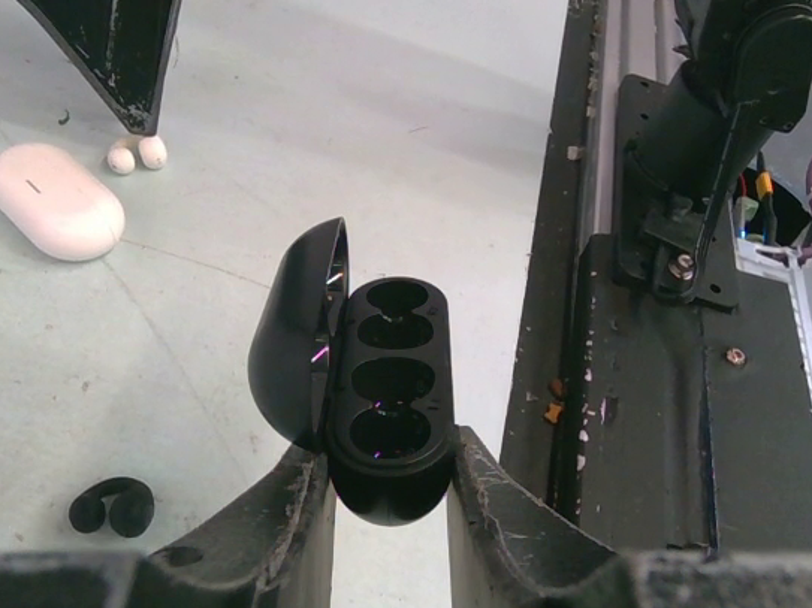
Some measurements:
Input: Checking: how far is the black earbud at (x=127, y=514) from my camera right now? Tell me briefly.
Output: From the lens, the black earbud at (x=127, y=514) is about 21.7cm away.
